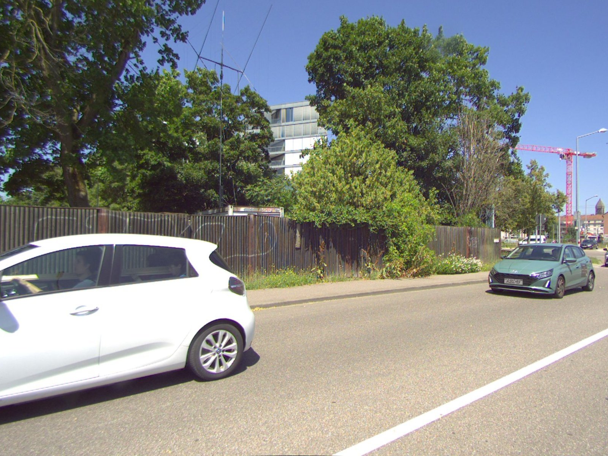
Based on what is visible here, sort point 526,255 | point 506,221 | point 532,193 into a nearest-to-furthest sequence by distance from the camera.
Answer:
point 526,255 → point 532,193 → point 506,221

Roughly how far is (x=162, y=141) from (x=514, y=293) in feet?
87.3

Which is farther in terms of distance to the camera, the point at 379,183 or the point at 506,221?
the point at 506,221

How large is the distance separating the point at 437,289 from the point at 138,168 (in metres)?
22.9

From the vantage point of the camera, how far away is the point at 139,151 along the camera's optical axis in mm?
26974

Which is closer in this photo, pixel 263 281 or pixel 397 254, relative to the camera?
pixel 263 281

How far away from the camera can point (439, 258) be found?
15687 mm

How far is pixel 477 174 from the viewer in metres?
20.6

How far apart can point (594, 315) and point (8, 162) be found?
69.2 ft

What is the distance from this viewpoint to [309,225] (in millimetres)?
12339

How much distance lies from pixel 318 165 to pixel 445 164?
764 cm

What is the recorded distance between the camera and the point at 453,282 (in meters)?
13.0

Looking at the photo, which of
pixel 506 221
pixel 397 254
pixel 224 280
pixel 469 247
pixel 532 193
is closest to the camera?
pixel 224 280

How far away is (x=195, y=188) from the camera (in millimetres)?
27320

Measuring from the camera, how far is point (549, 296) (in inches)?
387

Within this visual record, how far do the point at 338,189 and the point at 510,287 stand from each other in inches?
351

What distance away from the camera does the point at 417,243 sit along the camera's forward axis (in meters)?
14.4

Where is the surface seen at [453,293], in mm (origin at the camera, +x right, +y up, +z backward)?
(4008, -1700, -10086)

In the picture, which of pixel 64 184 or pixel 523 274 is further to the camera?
pixel 64 184

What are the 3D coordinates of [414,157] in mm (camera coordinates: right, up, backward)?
(6526, 3976, -22248)

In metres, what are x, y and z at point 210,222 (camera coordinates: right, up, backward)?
(-2.57, 0.16, -10.27)

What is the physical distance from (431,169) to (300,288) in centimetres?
1836

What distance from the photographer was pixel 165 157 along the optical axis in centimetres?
2763
